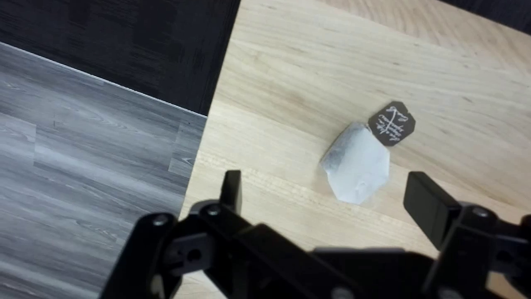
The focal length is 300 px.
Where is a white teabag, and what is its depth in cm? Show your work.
Location: (354, 161)
Opposite edges: (331, 187), (380, 142)
Apparent size = sqrt((380 - 331)**2 + (187 - 142)**2) = 67 px
Physical size ~ 4.2 cm
Depth = focal length * physical size / apparent size = 300 * 4.2 / 67 = 18.8 cm
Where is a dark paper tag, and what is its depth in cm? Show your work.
Location: (391, 123)
Opposite edges: (381, 109), (403, 139)
Apparent size = sqrt((403 - 381)**2 + (139 - 109)**2) = 37 px
Physical size ~ 2.7 cm
Depth = focal length * physical size / apparent size = 300 * 2.7 / 37 = 21.9 cm
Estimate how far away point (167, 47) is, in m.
1.044
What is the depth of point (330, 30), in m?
0.202
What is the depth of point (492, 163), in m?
0.221
